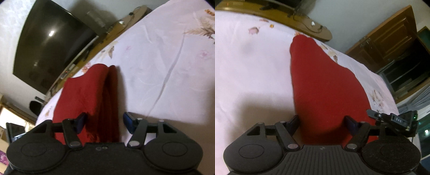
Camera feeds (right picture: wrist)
how far away is the surface at x=247, y=45 from the camera in this shot
Answer: Approximately 14.0 centimetres.
How far is the surface at x=298, y=78 from where the picture was taken?
Answer: The surface at x=298, y=78 sits about 17.2 centimetres away.
distance from camera to the surface at x=362, y=71?
Answer: Roughly 57.9 centimetres.
Is the separation between the surface at x=278, y=113 and the camera under 10 centimetres? Write 1 for yes and 0 for no.
Answer: 0
distance from camera to the surface at x=308, y=89?
Answer: Depth: 15.9 centimetres.
The surface at x=260, y=126 — depth?
Answer: Roughly 8.0 centimetres.
camera to the surface at x=254, y=106 distance pls
Answer: 11.1 centimetres.
